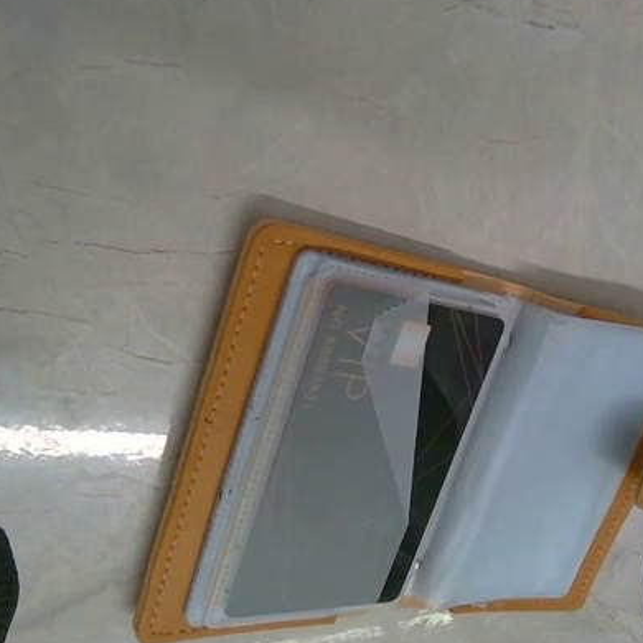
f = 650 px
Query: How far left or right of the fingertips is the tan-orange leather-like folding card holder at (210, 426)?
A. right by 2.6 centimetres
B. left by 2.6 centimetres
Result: B. left by 2.6 centimetres
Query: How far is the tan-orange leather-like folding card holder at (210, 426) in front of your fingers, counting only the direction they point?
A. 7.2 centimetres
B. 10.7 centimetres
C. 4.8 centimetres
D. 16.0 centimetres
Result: C. 4.8 centimetres
